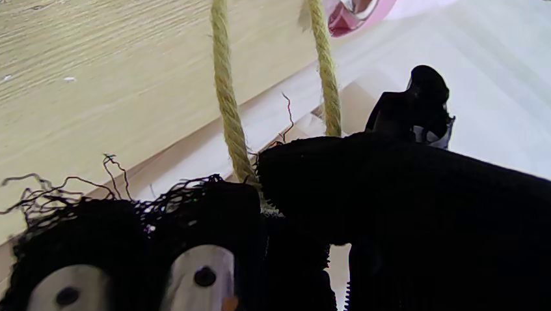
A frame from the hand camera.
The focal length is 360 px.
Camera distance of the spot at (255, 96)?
Close to 49.7 cm.
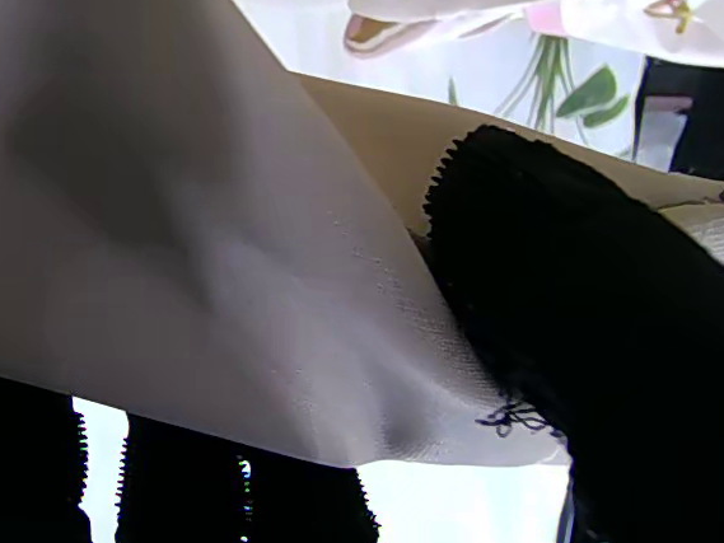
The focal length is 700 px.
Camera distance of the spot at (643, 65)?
Close to 110.1 cm.
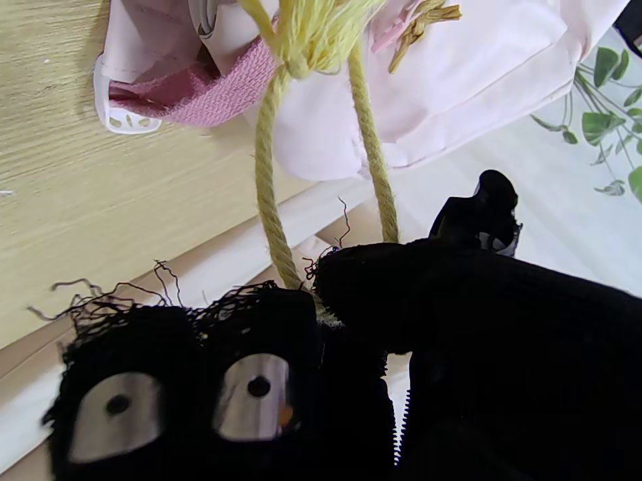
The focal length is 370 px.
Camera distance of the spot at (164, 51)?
Close to 17.2 cm.
